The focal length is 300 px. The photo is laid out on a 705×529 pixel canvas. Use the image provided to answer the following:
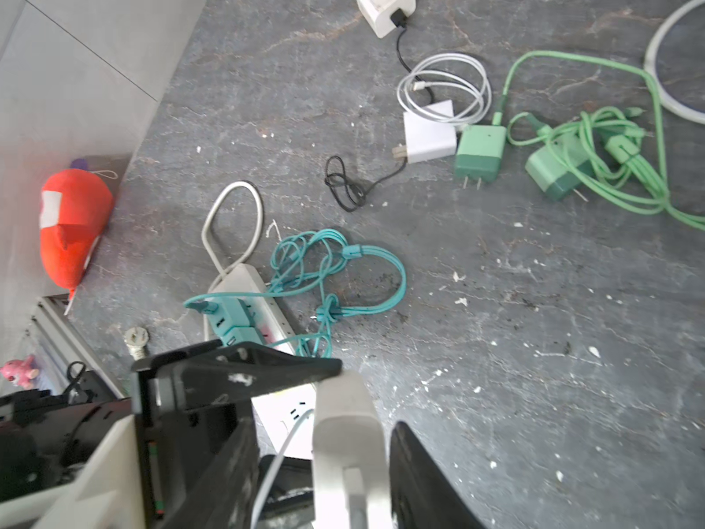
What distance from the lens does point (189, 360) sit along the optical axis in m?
0.14

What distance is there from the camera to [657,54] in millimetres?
299

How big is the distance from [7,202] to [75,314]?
8.15 inches

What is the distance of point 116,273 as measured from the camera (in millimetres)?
485

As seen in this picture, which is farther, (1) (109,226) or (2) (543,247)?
(1) (109,226)

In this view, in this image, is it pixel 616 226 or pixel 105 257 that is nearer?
pixel 616 226

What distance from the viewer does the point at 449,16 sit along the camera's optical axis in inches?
14.57

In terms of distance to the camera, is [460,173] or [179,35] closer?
[460,173]

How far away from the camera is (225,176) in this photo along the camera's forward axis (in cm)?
44.1

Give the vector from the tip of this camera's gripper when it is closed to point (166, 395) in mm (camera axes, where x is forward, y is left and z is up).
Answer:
(38, 78, -8)

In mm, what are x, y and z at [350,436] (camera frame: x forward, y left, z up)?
(102, 1, -55)

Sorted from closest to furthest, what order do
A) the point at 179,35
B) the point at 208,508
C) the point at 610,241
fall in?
the point at 208,508 < the point at 610,241 < the point at 179,35

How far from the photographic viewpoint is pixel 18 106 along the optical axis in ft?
1.38

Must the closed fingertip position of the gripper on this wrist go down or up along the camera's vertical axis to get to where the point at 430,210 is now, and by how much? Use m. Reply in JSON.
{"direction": "up", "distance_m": 0.107}

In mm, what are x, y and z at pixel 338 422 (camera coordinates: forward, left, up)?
(104, 5, -52)

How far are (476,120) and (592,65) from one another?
0.11 meters

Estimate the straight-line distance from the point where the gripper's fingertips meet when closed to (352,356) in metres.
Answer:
0.25

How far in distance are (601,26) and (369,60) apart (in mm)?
240

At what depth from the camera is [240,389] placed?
0.449 feet

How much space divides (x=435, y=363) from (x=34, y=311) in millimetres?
767

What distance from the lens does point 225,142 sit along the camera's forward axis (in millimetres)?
451

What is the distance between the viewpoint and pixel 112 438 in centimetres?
11.8

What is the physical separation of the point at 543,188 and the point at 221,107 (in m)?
0.47

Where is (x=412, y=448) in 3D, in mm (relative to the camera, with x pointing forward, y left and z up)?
(80, -15, -45)

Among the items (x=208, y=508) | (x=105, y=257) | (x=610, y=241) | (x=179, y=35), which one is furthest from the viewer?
(x=179, y=35)

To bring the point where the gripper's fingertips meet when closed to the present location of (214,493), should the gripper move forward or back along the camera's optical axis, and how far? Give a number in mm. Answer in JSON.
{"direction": "back", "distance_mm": 32}

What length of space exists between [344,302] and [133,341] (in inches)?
13.26
